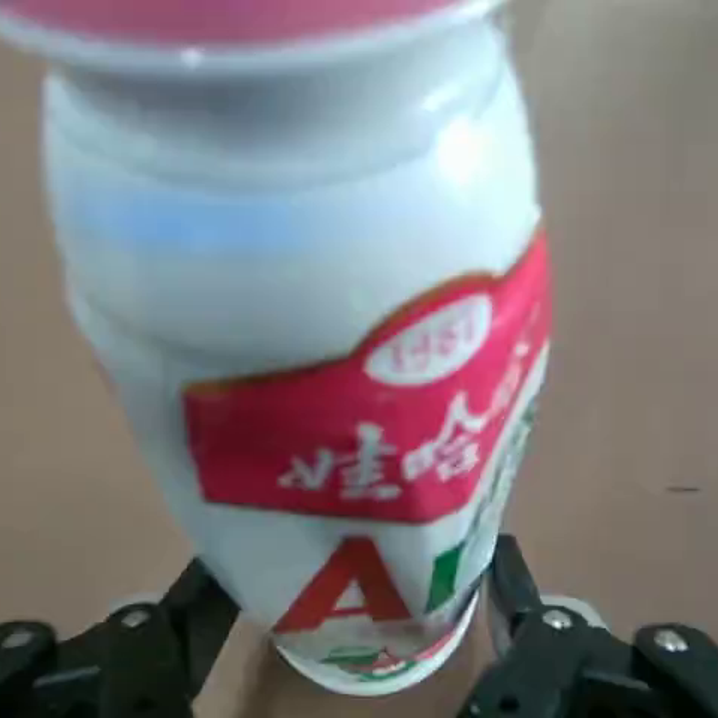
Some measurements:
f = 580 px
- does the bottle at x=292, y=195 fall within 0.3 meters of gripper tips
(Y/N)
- Y
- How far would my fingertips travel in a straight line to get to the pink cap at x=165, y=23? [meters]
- approx. 0.135 meters
